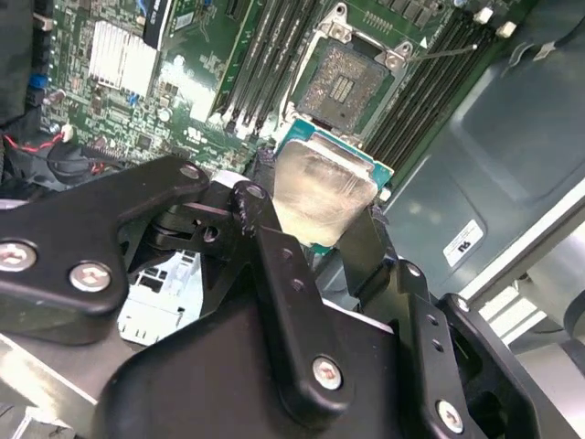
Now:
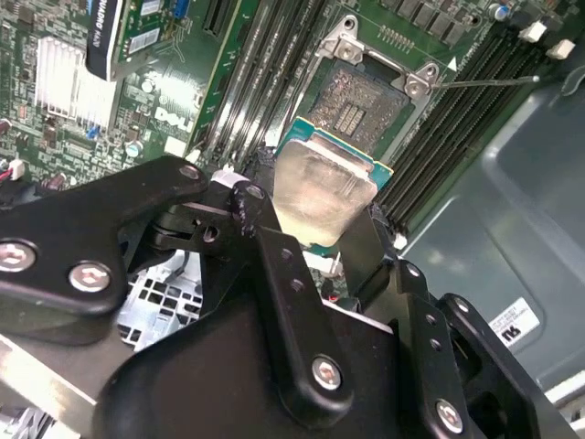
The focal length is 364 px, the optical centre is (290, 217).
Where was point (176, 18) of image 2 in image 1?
[204, 5]
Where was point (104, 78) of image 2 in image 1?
[156, 48]
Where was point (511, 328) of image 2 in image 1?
[464, 243]
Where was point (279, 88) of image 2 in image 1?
[284, 63]
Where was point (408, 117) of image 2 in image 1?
[389, 87]
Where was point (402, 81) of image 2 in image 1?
[383, 57]
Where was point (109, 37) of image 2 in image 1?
[162, 16]
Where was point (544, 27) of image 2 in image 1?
[491, 12]
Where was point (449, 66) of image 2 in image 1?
[421, 44]
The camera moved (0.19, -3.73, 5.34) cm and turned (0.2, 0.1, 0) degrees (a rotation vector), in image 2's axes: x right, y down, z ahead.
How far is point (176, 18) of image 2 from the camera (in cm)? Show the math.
Same point in image 1: (204, 5)
Lens distortion: small
With the camera's turn undone = (204, 5) rotated by (-0.2, -0.1, 0) degrees = (204, 7)
Shift in x = 204 - 176 = 28 px
Pixels from centre = 204 - 290 = -86 px
Depth = (focal length * move right - pixels from centre * move ahead) / shift = (364 * 0.19 - (-86) * 5.34) / 28 = (69.16 - (-459.24)) / 28 = 528.4 / 28 = 18.9 cm
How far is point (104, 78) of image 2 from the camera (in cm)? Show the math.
Same point in image 1: (156, 48)
Lens distortion: small
With the camera's turn undone = (156, 48) rotated by (-0.2, -0.1, 0) degrees = (155, 49)
Shift in x = 155 - 104 = 51 px
Pixels from centre = 155 - 290 = -135 px
Depth = (focal length * move right - pixels from centre * move ahead) / shift = (364 * 0.19 - (-135) * 5.34) / 51 = (69.16 - (-720.9)) / 51 = 790.06 / 51 = 15.5 cm
